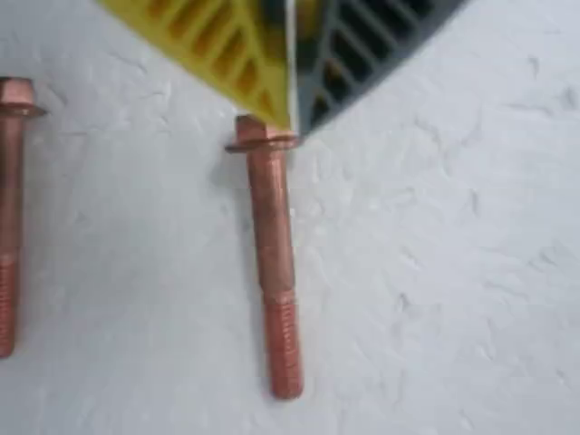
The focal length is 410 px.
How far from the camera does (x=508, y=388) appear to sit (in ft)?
0.682

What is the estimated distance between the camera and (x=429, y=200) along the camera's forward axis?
0.225m

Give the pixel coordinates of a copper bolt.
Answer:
(273, 263)

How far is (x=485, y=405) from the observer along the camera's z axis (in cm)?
20.8
